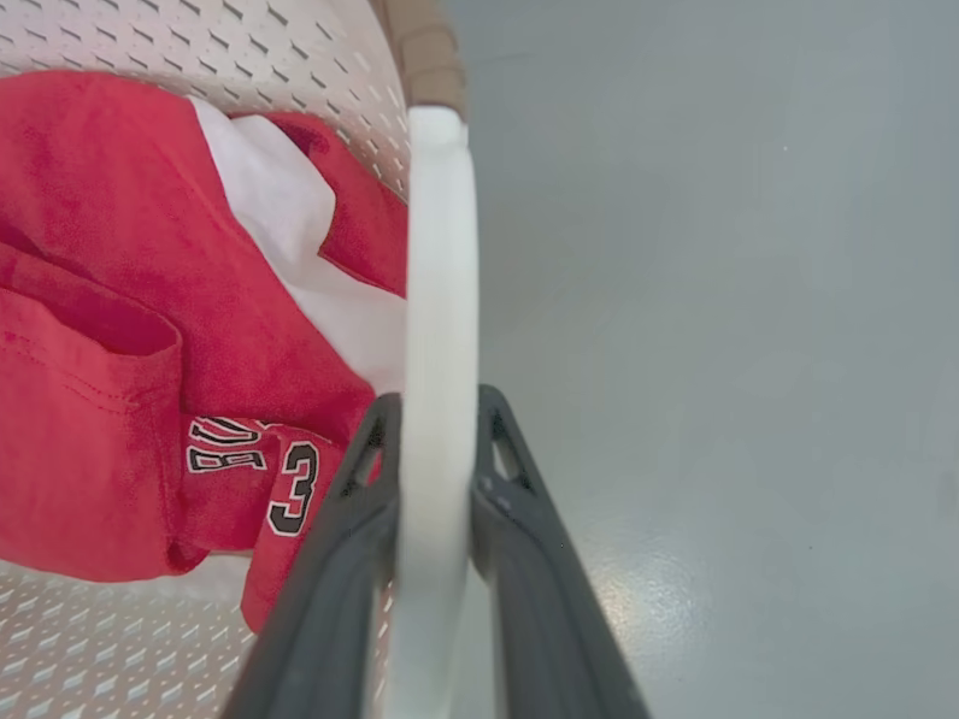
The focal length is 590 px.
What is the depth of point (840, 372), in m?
0.212
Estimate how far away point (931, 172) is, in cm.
20.2
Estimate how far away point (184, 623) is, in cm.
20.8
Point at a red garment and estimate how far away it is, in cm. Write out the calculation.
Position in the image: (113, 400)
Opposite edges: (61, 572), (159, 90)
Apparent size = √((159 − 61)² + (572 − 90)²) = 492 px
Physical size ≈ 15.7 cm
Distance = focal length × physical size ÷ apparent size = 590 × 15.7 ÷ 492 = 18.8 cm
